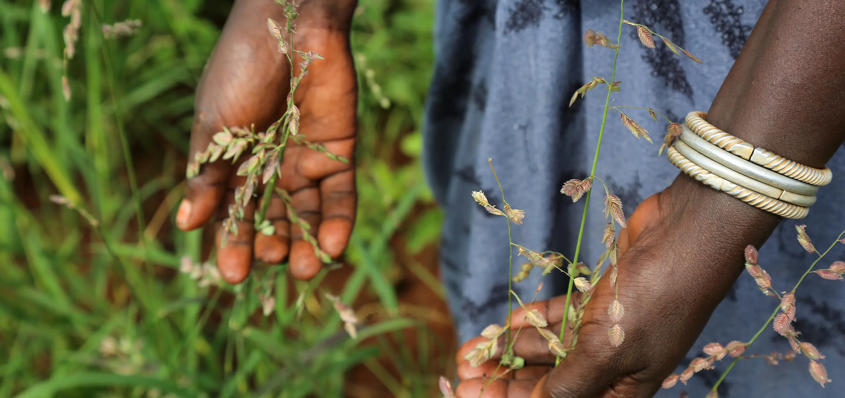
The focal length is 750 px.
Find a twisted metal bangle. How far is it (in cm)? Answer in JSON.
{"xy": [755, 152], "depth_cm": 32.6}
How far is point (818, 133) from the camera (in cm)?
32.4
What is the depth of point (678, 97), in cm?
41.6
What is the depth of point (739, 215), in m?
0.335
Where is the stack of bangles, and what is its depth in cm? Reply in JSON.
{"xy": [746, 169], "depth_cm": 32.6}
